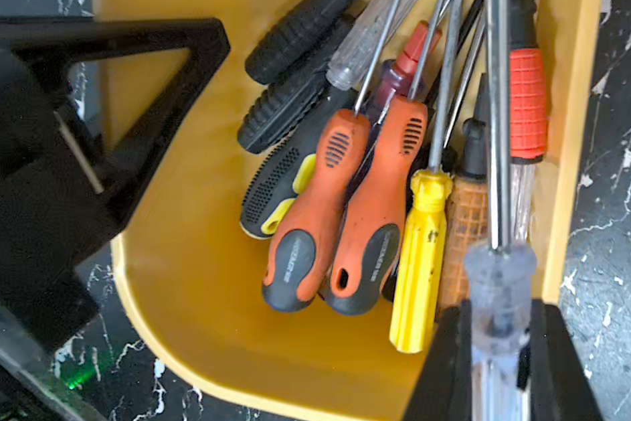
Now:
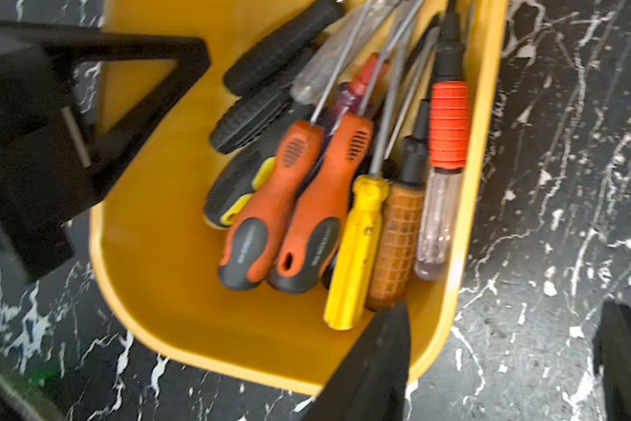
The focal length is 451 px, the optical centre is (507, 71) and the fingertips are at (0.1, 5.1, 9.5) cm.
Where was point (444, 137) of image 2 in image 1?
[520, 119]
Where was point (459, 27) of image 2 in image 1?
out of view
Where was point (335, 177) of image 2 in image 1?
[389, 176]
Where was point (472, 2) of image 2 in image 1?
out of view
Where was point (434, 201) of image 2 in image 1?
[508, 196]
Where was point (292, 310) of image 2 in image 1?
[351, 332]
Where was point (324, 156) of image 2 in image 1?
[373, 150]
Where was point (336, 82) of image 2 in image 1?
[380, 60]
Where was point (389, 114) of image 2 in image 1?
[445, 95]
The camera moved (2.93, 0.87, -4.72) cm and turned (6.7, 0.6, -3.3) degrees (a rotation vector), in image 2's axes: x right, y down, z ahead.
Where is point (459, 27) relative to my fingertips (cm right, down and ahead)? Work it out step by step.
Same point in image 1: out of view, so can't triangulate
Depth by eye ≈ 22.9 cm
Right of the camera = (x - centre x) · depth / focal length = (459 - 507) · 22.9 / 451 = -2.4 cm
Down from the camera = (y - centre y) · depth / focal length = (27 - 71) · 22.9 / 451 = -2.2 cm
Offset = (right, down, depth) - fingertips = (-2.4, -2.2, 22.9) - (0.1, 5.1, 9.5) = (-2.5, -7.3, 13.4) cm
Is that point where the fingertips would close? no
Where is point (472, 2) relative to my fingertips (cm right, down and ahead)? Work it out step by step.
Same point in image 1: out of view, so can't triangulate
Depth by eye ≈ 23.2 cm
Right of the camera ≈ -1.8 cm
Down from the camera ≈ -3.3 cm
Offset = (right, down, depth) - fingertips = (-1.8, -3.3, 23.2) - (0.1, 5.1, 9.5) = (-1.9, -8.4, 13.7) cm
Is that point where the fingertips would close? no
